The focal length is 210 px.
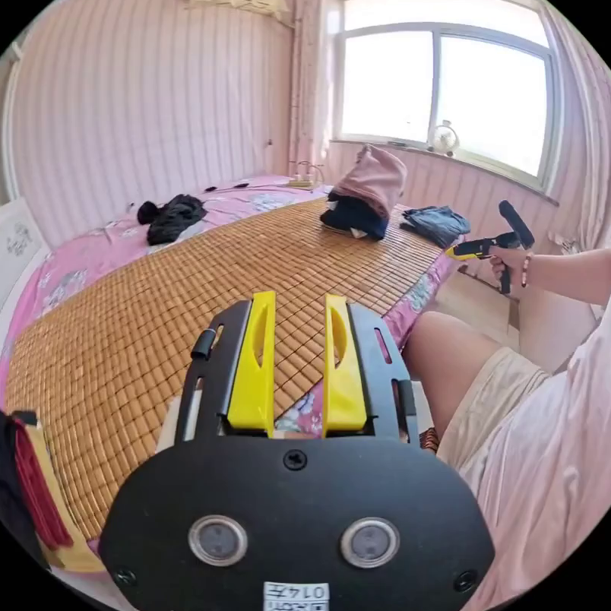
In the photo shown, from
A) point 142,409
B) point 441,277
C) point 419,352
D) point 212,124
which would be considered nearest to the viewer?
point 142,409

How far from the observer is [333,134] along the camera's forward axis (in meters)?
1.67

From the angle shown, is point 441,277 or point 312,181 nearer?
point 441,277

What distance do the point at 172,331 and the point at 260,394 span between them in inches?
17.13

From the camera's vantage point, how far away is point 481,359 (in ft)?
0.82

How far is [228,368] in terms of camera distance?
0.08m

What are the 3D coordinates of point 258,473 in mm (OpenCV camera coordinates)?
(-12, 43, 44)

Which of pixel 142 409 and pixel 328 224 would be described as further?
pixel 328 224

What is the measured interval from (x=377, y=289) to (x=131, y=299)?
2.216ft

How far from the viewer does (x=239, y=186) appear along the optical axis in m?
1.38

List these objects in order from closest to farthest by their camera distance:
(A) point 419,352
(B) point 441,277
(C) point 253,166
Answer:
(A) point 419,352
(B) point 441,277
(C) point 253,166

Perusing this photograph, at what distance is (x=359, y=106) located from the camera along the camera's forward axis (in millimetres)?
1394

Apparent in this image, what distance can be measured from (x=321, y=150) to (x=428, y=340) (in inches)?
79.90

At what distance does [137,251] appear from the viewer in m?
0.70

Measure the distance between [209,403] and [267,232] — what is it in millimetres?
782

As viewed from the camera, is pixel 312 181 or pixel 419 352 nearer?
pixel 419 352

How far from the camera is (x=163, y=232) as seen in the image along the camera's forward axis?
738 millimetres

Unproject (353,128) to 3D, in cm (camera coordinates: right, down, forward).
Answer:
(46.7, -166.9, 157.3)

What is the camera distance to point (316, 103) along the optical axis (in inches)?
54.72

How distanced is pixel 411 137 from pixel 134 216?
2224mm

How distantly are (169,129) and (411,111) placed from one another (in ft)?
6.40

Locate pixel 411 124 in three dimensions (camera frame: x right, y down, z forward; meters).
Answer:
(0.894, -1.488, 1.242)

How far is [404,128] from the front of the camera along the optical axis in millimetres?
1300
